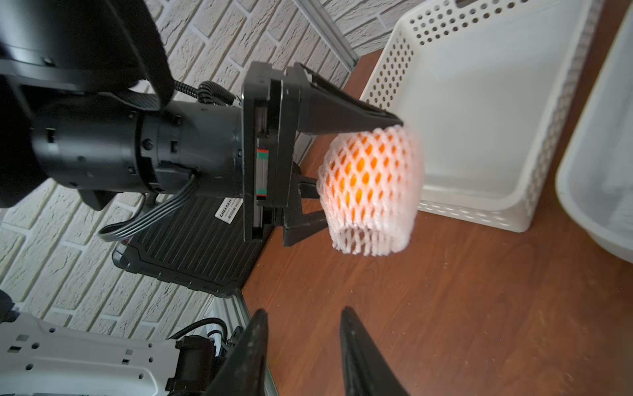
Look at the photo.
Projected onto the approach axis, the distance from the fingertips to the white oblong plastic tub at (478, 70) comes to 12 in.
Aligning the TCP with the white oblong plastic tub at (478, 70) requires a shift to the right.
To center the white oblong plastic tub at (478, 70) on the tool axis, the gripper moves 10 in to the right and 4 in up.
